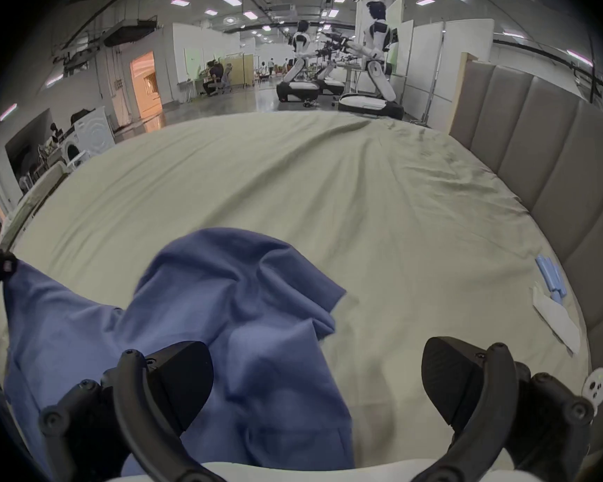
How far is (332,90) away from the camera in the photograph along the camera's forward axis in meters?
3.430

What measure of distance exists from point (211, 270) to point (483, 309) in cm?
25.4

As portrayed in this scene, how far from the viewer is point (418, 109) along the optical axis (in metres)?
2.285

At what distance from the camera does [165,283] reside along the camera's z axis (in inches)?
5.78

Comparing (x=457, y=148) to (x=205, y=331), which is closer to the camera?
(x=205, y=331)

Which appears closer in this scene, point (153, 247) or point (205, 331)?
point (205, 331)

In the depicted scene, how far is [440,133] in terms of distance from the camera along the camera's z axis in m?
0.529

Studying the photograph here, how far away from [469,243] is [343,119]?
503 millimetres

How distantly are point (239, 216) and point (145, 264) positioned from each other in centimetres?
11.7

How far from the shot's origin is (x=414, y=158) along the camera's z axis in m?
0.338

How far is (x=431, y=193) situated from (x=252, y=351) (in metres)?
0.301

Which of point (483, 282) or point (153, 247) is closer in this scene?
point (483, 282)

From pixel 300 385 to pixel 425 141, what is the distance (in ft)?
1.966

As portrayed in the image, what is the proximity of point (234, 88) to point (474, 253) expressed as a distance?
770.4 centimetres

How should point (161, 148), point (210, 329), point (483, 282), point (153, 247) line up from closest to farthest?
point (210, 329), point (483, 282), point (153, 247), point (161, 148)

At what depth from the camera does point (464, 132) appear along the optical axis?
1.517 feet

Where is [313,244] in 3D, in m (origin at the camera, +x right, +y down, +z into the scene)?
(0.011, 0.003, 0.185)

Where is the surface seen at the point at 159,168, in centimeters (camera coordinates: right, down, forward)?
(-28.8, -14.8, 32.3)

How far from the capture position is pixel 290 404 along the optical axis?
9.3 cm

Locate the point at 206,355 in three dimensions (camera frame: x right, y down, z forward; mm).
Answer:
(-46, 53, 78)

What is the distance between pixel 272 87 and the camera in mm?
4749

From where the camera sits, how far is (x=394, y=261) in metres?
0.170

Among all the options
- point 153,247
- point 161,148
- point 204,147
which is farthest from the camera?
point 161,148
